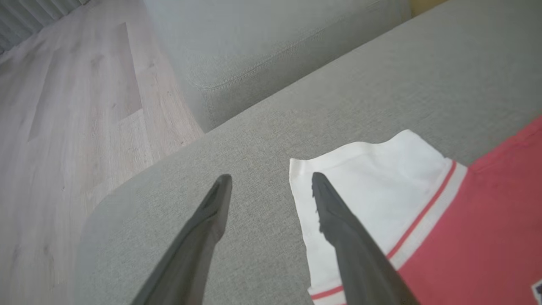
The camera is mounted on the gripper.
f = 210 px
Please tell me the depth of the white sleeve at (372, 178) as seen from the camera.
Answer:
I'd say 19.0 cm.
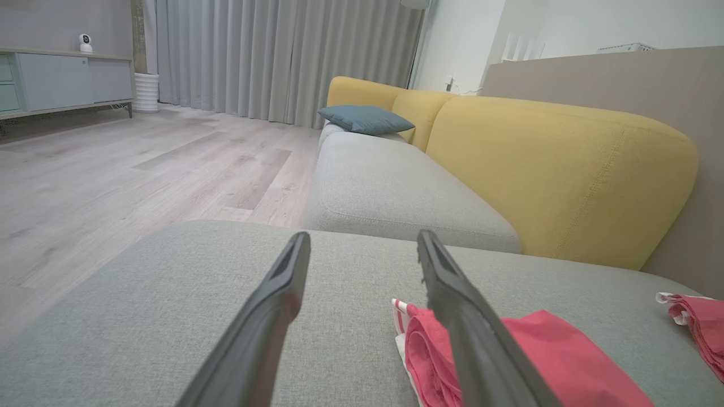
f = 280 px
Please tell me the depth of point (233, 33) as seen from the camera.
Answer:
I'd say 315.8 cm.
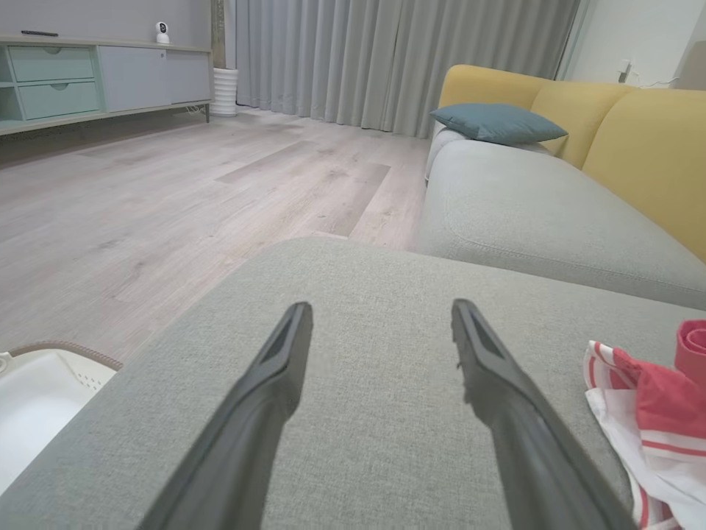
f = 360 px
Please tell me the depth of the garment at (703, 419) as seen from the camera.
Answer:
I'd say 20.4 cm.
